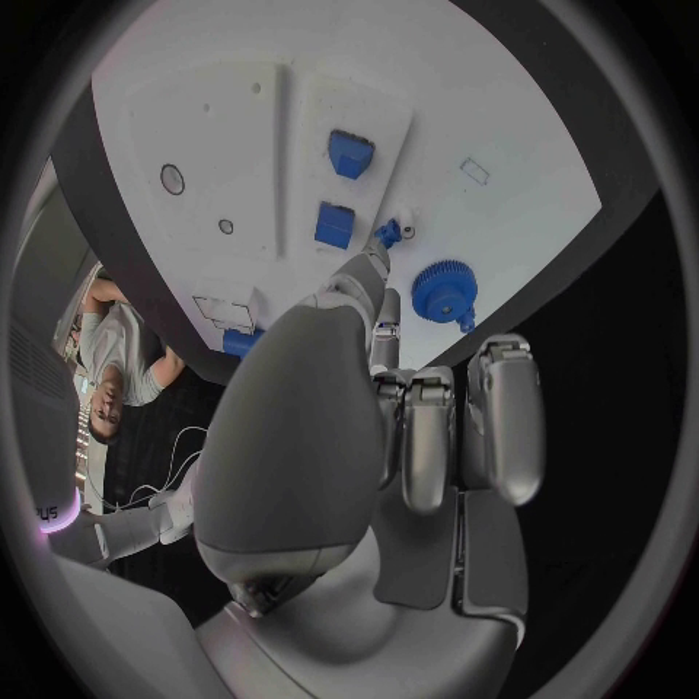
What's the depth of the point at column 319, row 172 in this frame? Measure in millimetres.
Roughly 93 mm from the viewpoint.
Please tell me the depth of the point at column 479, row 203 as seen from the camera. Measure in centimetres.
The camera is 10.0 cm from the point at column 479, row 203.
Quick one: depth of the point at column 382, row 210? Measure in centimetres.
The point at column 382, row 210 sits about 11.7 cm away.
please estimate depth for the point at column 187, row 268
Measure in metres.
0.160 m from the camera.
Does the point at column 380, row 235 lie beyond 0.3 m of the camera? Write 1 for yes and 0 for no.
0
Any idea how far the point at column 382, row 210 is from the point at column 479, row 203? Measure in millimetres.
approx 68 mm
